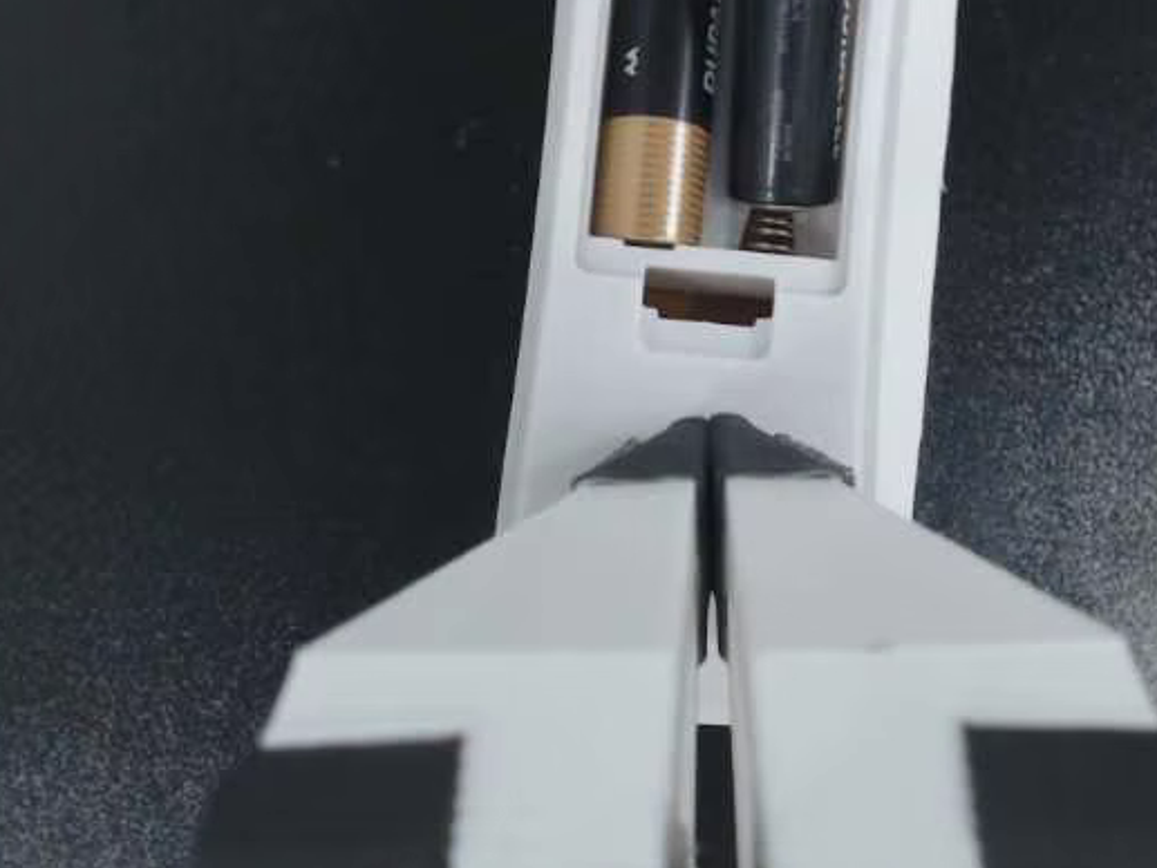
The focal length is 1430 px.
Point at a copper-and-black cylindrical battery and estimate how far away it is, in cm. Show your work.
Pixel: (663, 70)
Endpoints: (608, 44), (720, 55)
Size in the image = sqrt((720 - 608)**2 + (55 - 44)**2) = 113 px
Real size ~ 1.4 cm
Distance from the camera = focal length * real size / size in the image = 1430 * 1.4 / 113 = 17.7 cm
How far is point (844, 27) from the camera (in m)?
0.170
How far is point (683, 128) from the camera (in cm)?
16.8
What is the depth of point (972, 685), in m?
0.064
